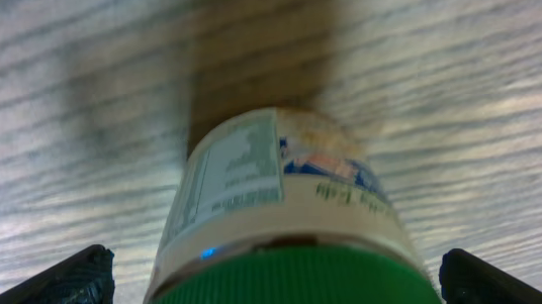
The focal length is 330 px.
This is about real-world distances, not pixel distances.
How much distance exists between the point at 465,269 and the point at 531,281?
12.9 centimetres

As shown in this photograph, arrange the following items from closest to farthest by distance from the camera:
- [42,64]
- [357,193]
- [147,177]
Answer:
[357,193]
[42,64]
[147,177]

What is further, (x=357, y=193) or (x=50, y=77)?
(x=50, y=77)

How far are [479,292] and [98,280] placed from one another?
0.097 metres

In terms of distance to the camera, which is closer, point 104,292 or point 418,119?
point 104,292

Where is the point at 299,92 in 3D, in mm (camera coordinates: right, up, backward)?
(10, 20, -107)

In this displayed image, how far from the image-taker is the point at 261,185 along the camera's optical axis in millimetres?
76

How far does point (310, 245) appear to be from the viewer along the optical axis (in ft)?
0.206

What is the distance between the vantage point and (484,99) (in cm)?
11.2

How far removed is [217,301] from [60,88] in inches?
3.33

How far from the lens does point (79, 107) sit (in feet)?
0.346

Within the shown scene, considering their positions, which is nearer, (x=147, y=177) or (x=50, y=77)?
(x=50, y=77)

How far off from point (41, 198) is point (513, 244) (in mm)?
205

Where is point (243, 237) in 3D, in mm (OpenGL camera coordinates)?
(-5, -17, -65)

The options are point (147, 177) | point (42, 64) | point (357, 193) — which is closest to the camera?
point (357, 193)

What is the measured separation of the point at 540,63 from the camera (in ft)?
0.349

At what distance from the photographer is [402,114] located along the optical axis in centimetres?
11.3

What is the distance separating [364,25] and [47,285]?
10.4 centimetres

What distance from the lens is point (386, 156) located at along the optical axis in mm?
122

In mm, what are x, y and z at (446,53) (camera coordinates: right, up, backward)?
(57, 32, -103)

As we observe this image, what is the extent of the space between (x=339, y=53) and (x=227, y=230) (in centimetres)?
6.5

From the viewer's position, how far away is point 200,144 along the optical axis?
0.360ft

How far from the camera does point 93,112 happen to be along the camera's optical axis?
0.107m
